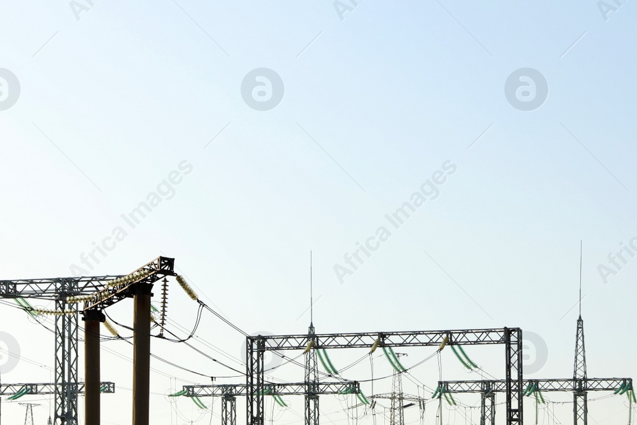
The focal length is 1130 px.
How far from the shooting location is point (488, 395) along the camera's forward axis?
73.2m

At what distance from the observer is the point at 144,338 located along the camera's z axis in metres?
45.5

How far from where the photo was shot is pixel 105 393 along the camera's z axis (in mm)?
70020

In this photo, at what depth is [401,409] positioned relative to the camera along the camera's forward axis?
76.4 metres

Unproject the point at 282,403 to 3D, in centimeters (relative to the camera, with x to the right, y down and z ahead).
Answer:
(-215, 1152, 6802)

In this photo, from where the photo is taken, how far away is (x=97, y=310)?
48.3 m

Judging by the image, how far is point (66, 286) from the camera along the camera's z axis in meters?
48.1

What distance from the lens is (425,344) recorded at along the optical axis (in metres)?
47.3

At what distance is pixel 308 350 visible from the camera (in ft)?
161

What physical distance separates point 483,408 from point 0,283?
35915 millimetres

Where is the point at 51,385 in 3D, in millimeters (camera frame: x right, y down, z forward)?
(-16144, 10501, 69548)

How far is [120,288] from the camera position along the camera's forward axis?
46.2 metres

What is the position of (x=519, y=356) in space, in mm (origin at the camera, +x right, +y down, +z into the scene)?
(8116, 5849, 45099)
